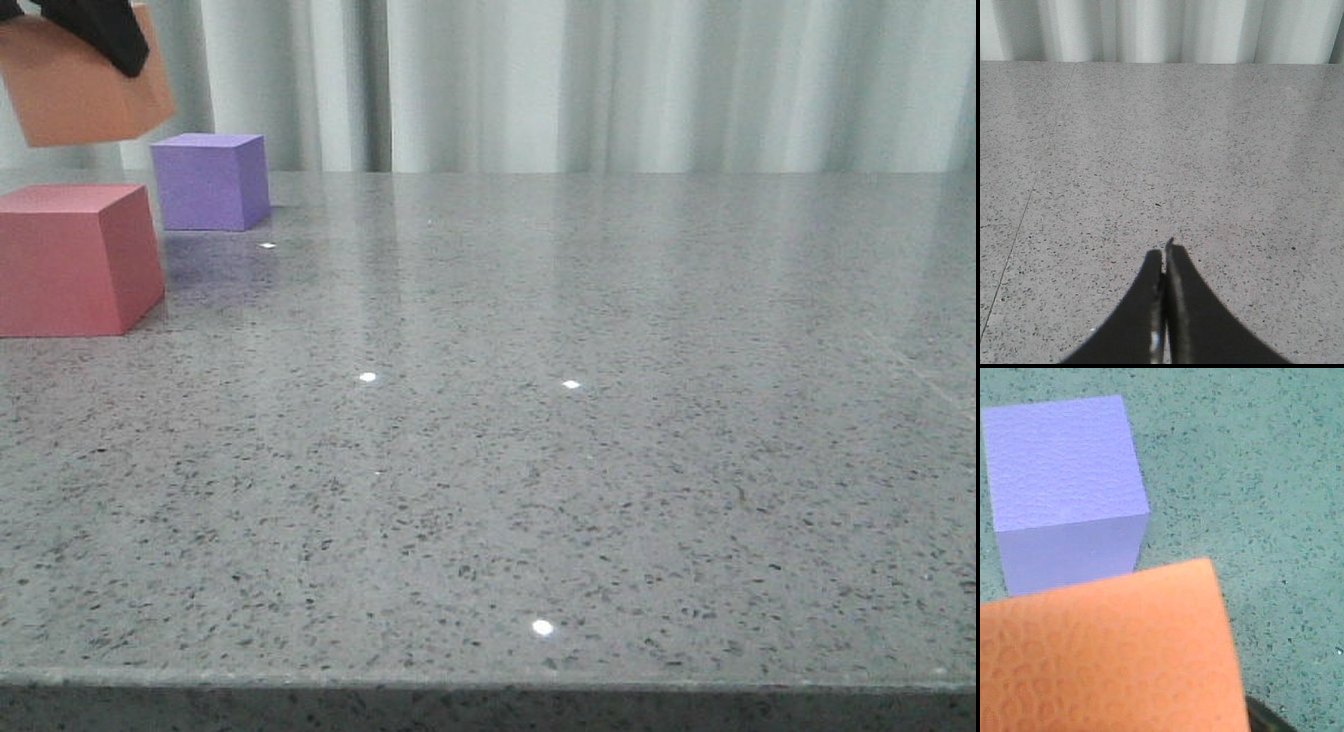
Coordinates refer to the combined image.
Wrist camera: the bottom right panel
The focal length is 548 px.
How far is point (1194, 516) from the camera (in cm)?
28.2
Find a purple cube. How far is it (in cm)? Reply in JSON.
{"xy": [1062, 483], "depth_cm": 21.5}
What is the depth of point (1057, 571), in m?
0.244
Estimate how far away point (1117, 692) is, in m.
0.095
